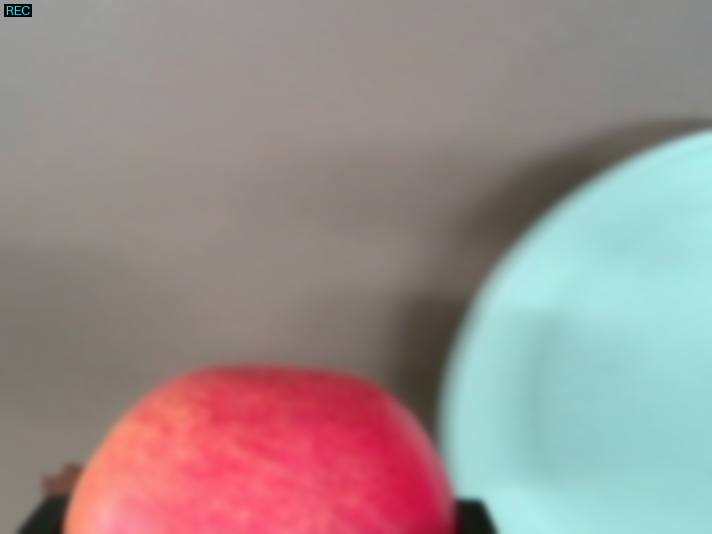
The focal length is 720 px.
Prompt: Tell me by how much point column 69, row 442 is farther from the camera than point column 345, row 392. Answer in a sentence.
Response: The depth gap between point column 345, row 392 and the farther point column 69, row 442 is 0.171 m.

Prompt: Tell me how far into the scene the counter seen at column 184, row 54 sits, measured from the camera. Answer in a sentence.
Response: From the lens, the counter seen at column 184, row 54 is about 0.264 m away.

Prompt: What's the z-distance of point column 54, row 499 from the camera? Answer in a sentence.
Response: Seen from the camera, point column 54, row 499 lies at a depth of 0.143 m.

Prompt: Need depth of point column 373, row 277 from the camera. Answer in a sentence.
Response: Point column 373, row 277 lies at roughly 0.290 m from the camera.

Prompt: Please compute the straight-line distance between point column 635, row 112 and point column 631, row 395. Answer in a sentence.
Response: Between point column 635, row 112 and point column 631, row 395, the distance is 0.114 m.

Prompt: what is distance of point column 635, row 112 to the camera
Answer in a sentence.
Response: From the viewpoint of this photo, point column 635, row 112 is 0.274 m away.

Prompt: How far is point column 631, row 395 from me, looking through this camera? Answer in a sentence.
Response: Point column 631, row 395 lies at roughly 0.300 m from the camera.

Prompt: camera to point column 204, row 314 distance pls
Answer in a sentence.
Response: The camera is separated from point column 204, row 314 by 0.293 m.

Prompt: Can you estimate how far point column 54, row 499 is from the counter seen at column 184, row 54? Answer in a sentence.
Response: The distance from the counter seen at column 184, row 54 to point column 54, row 499 is 0.175 m.

